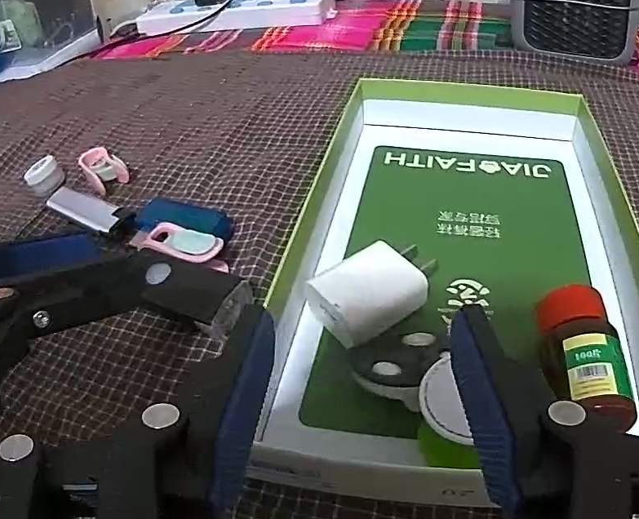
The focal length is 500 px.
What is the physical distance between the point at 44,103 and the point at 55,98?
14mm

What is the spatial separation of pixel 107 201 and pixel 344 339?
19.5cm

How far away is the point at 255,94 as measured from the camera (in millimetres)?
392

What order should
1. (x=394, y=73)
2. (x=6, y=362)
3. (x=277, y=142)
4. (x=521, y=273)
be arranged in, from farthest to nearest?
(x=394, y=73)
(x=277, y=142)
(x=521, y=273)
(x=6, y=362)

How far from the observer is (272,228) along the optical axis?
266 mm

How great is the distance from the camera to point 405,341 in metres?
0.192

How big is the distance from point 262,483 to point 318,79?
1.090 ft

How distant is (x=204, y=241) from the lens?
0.236m

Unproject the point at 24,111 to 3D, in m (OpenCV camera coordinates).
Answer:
(-0.314, -0.143, 0.447)

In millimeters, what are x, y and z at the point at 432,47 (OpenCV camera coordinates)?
(105, -196, 431)

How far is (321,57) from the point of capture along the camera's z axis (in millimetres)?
439

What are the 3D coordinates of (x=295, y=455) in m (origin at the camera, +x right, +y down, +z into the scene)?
(-0.008, 0.058, 0.140)

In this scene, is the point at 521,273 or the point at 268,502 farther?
the point at 521,273

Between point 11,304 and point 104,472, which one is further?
point 11,304

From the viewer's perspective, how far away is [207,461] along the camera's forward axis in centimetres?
7.6

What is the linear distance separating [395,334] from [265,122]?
8.41 inches

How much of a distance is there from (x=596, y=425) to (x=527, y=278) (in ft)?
0.502

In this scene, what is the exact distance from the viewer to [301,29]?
50.6 cm

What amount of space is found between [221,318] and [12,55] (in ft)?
2.172

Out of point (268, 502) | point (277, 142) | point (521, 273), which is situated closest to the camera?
point (268, 502)

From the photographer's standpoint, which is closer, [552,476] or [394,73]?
[552,476]

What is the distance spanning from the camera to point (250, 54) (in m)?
0.461

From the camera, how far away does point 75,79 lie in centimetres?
48.9
